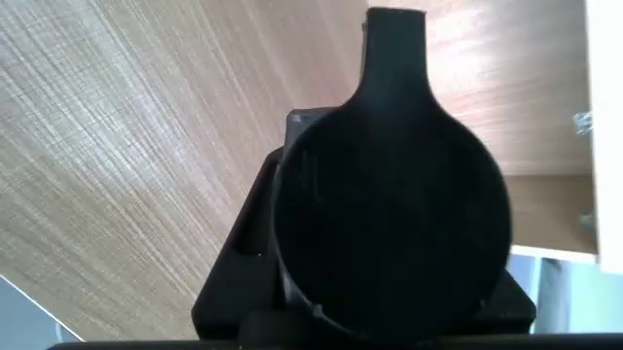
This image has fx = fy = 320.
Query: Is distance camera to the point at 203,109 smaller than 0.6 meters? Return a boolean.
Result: True
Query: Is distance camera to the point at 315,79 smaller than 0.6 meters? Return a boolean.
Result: True
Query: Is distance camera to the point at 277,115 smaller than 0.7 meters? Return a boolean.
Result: True
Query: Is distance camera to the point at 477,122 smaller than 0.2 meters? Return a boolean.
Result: False
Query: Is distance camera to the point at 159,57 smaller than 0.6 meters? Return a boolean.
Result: True
